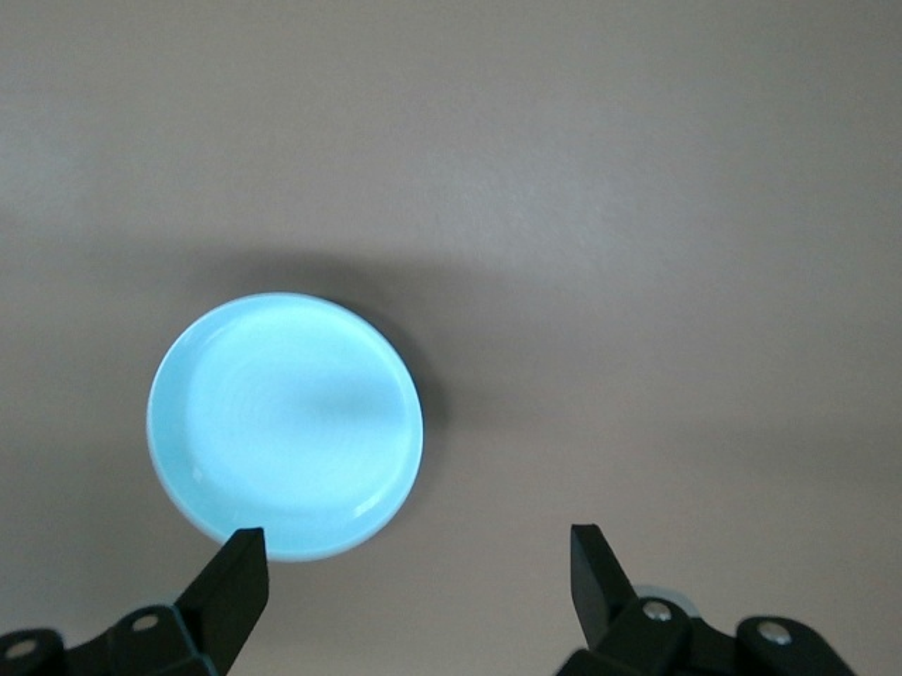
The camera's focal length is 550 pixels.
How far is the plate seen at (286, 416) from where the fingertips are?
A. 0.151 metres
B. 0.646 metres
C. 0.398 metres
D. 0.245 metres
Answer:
D. 0.245 metres
